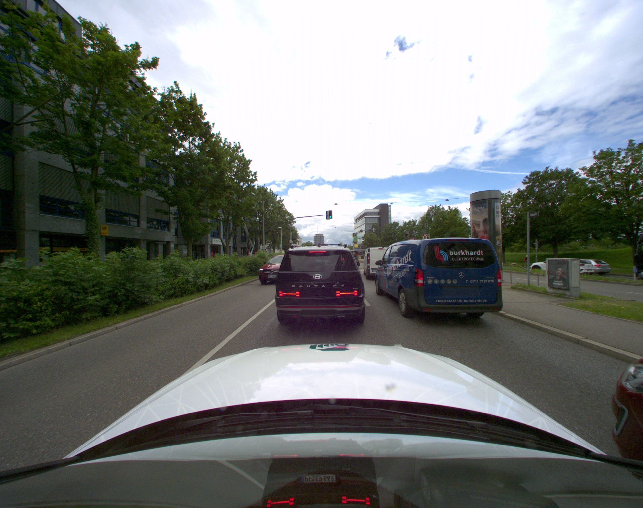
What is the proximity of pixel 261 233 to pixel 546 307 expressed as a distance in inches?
1664

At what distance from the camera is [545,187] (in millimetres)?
34979

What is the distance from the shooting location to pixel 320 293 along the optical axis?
4421mm

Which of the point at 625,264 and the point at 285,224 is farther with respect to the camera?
the point at 285,224

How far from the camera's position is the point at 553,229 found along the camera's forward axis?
3017 cm

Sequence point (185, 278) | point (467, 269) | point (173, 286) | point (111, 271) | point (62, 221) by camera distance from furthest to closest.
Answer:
1. point (62, 221)
2. point (185, 278)
3. point (173, 286)
4. point (111, 271)
5. point (467, 269)

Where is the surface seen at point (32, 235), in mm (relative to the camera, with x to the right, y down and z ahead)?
(-15451, -878, 12681)

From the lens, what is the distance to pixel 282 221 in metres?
46.3

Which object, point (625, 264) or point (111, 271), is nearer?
point (111, 271)

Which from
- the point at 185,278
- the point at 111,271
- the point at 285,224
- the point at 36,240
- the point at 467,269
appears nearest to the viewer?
the point at 467,269

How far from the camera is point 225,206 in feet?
83.8

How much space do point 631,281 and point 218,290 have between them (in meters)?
25.3

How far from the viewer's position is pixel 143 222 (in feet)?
66.4

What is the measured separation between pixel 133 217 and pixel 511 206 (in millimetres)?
42591

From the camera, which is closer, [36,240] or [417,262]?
[417,262]

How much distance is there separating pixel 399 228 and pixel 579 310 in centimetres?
6177

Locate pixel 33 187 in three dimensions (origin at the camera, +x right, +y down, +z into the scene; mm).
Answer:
(-15369, -3377, 12657)

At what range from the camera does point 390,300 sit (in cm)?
763

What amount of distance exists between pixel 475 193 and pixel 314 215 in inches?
697

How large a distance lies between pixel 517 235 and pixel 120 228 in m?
48.6

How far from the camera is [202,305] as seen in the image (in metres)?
8.08

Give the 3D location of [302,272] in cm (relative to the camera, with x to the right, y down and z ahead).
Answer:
(-44, 37, 446)

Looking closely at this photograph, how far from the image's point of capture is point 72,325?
5314mm
